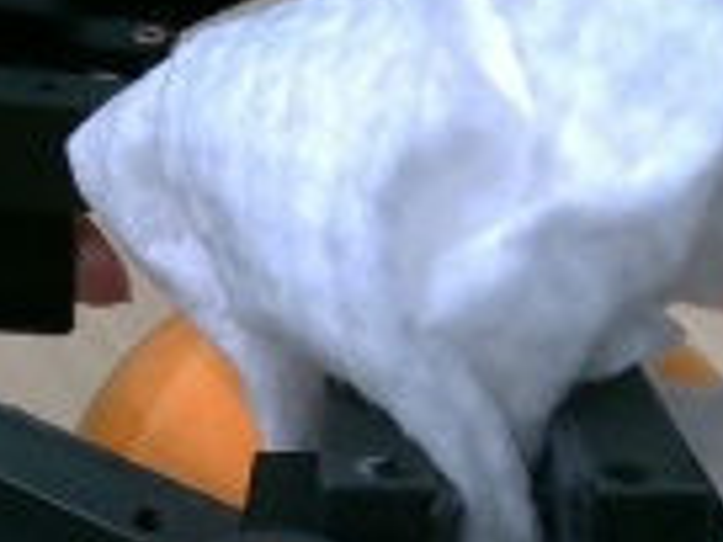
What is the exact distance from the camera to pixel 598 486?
7.4 cm

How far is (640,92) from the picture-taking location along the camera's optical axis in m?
0.085

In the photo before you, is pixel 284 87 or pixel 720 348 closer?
pixel 284 87

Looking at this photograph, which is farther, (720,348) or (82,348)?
(82,348)

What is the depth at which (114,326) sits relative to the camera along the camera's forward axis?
37.5 centimetres

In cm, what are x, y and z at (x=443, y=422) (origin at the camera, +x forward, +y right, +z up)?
(8.1, 0.6, -1.1)

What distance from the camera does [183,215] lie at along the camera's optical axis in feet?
0.315

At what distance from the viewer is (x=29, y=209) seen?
19.7 cm

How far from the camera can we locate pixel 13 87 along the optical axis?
182mm

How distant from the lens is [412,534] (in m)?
0.075

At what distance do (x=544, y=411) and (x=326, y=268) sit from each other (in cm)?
2.0

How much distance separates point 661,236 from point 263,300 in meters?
0.030

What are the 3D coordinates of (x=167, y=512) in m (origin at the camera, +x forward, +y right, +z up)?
(0.123, -0.021, -0.026)

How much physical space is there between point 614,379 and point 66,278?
0.138 metres

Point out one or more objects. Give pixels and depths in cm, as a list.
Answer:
- crumpled white wipe (470, 167): 8.3 cm

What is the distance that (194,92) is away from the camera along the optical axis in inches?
3.59

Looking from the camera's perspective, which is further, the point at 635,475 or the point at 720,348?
the point at 720,348

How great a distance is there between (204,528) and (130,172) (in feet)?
0.138
